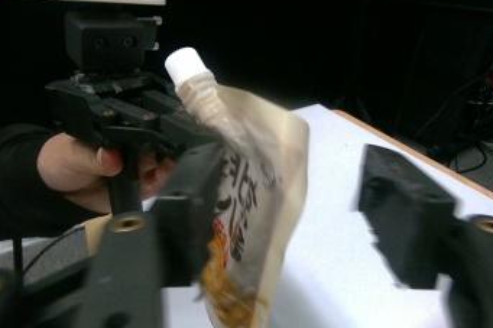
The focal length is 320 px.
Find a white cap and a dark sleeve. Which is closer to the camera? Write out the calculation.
White cap: pixel (185, 65), depth ≈ 14.6 cm
Dark sleeve: pixel (9, 207), depth ≈ 25.1 cm
Compare the depths: 14.6 < 25.1
Closer: white cap
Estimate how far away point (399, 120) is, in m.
1.70
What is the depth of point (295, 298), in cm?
33.9
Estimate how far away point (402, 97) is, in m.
1.61
